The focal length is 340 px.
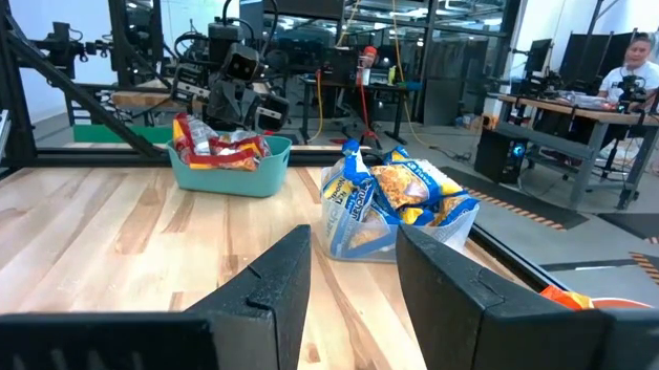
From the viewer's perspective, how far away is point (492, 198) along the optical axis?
286.7 cm

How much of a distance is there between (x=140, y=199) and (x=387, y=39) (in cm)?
408.3

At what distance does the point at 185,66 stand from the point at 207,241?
0.872 ft

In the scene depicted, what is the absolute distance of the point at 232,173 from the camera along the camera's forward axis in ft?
1.836

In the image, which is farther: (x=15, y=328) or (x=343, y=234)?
(x=343, y=234)

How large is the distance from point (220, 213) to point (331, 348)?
298 mm

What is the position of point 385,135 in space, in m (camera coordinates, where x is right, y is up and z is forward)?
(0.679, 0.598, 4.152)

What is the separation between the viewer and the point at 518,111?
129.84 inches

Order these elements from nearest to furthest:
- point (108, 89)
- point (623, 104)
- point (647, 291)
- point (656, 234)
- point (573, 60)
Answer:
point (108, 89), point (647, 291), point (656, 234), point (623, 104), point (573, 60)

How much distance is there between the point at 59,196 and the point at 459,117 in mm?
4698

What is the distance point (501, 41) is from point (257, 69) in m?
4.714

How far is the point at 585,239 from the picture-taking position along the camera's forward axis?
7.557ft

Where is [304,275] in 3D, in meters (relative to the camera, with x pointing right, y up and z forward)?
(-0.006, -0.024, 0.089)

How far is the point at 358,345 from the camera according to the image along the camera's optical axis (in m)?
0.303

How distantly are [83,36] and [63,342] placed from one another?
2.748 m

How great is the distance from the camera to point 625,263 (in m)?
2.053

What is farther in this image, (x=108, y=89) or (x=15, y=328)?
(x=108, y=89)

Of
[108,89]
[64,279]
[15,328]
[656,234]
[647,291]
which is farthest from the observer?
[656,234]

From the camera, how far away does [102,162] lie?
0.666m

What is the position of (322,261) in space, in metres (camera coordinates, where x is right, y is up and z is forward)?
(-0.009, -0.094, 0.422)

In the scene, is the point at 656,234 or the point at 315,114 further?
the point at 315,114

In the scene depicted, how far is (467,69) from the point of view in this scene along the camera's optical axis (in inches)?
174.24

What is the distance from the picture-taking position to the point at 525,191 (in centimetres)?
308.3
